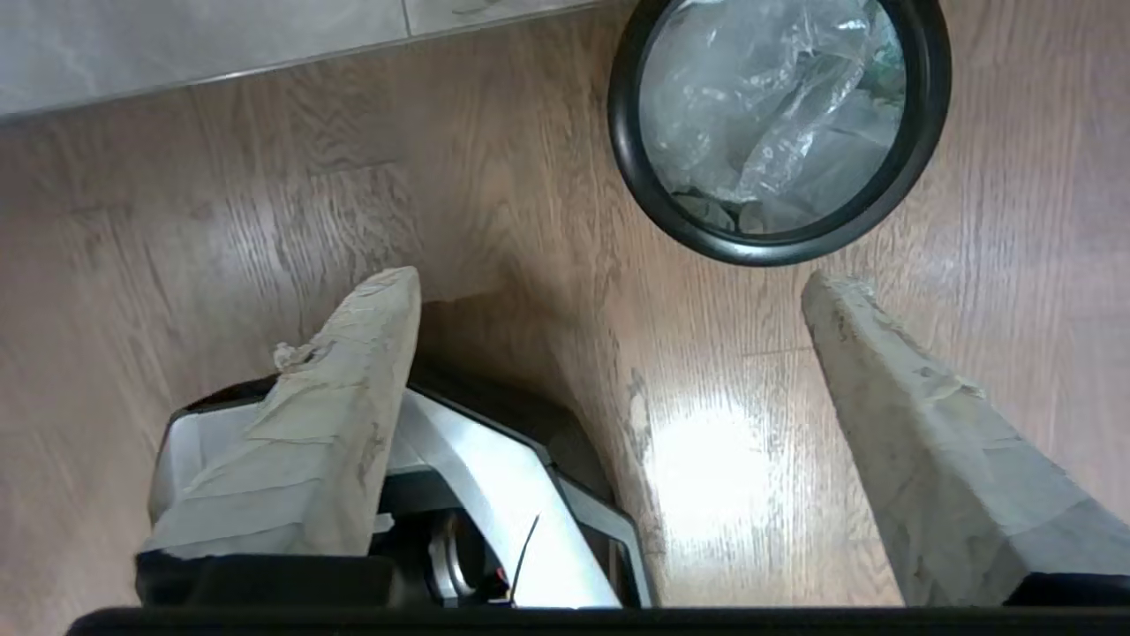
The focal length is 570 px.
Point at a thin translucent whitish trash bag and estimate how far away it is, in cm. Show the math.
Location: (774, 73)
Edges: (641, 116), (900, 116)
Apparent size = 900 - 641 = 259 px
Actual size ≈ 16.8 cm
Distance from the camera = focal length * actual size / apparent size = 570 * 16.8 / 259 = 37.0 cm
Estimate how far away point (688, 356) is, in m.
0.756
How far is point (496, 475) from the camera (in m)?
0.551
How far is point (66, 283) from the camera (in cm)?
80.6
